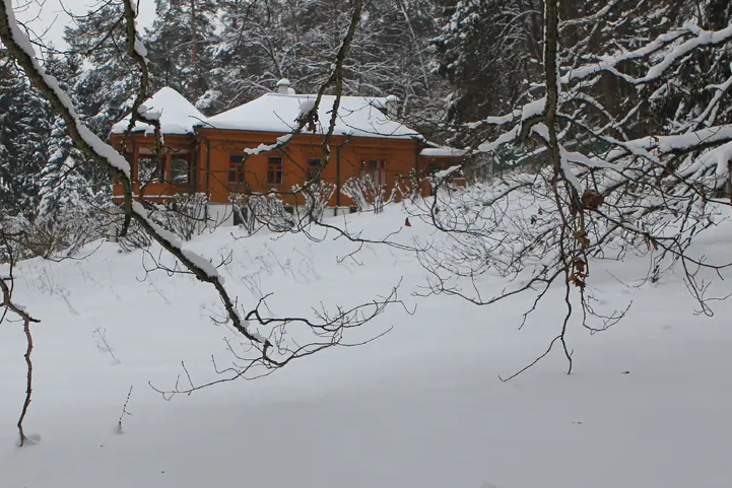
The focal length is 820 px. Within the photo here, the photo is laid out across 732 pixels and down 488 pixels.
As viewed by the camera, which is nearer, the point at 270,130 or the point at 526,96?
the point at 526,96

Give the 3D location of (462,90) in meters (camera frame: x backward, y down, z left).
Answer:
(-20.83, -3.90, -2.45)

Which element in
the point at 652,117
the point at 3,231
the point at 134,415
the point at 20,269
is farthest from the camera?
the point at 20,269

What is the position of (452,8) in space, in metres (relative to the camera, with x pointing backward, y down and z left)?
(-16.56, -4.76, -1.74)

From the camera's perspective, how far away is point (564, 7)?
13556mm

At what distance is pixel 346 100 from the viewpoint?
23.0 meters

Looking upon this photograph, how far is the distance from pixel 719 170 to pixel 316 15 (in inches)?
794

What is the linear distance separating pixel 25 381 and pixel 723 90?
6.40m

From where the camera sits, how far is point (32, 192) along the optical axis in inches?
1390

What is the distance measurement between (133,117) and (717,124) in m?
5.49

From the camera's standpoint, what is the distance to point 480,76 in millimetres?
19801

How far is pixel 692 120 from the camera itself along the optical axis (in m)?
7.15

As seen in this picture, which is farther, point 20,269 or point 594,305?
point 20,269

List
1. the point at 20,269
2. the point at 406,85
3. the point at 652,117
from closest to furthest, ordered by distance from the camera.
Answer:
the point at 652,117 → the point at 20,269 → the point at 406,85

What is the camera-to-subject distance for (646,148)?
18.1ft

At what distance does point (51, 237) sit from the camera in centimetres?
1471

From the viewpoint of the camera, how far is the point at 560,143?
185 inches

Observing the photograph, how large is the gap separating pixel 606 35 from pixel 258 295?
539 centimetres

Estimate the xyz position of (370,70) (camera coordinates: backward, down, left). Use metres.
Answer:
(-25.38, -5.37, -0.13)

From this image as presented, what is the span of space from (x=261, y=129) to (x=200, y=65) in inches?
356

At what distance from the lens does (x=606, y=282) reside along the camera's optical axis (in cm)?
1037

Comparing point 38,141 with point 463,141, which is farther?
point 38,141

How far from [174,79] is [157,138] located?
1015 inches
